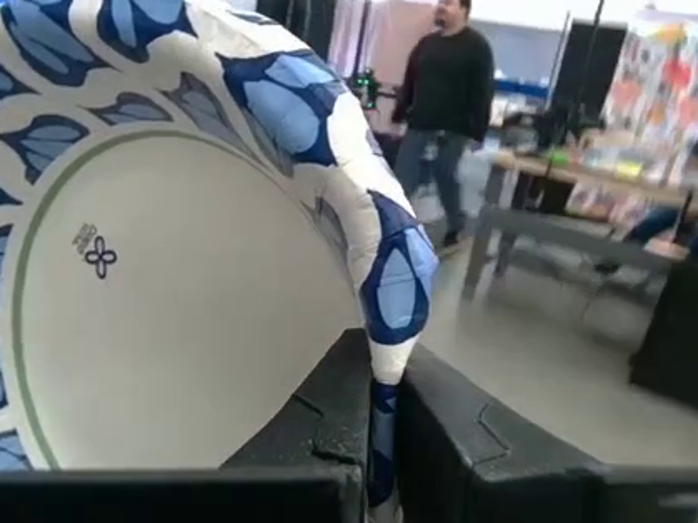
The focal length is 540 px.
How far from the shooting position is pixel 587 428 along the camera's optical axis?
2.052m

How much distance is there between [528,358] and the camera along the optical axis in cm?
249.7

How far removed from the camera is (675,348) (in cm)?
225.9

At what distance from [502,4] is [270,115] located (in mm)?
4582

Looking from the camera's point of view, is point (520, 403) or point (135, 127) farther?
point (520, 403)

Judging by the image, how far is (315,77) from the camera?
0.098m

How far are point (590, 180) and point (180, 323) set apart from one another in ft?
8.529

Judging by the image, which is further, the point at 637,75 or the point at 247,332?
the point at 637,75

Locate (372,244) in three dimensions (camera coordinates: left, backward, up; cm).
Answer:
(-0.4, -8.9, 0.3)

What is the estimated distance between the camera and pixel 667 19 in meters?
3.378

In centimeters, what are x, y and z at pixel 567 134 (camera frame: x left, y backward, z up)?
(-114.4, -288.3, 66.8)

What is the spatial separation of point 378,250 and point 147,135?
0.277 ft

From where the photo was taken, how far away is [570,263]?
3.174m

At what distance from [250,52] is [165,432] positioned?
0.104 metres

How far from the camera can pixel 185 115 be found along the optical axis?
132 mm

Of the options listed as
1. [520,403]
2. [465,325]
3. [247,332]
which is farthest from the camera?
[465,325]

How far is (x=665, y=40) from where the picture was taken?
339.3cm

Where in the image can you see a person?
[447,79]
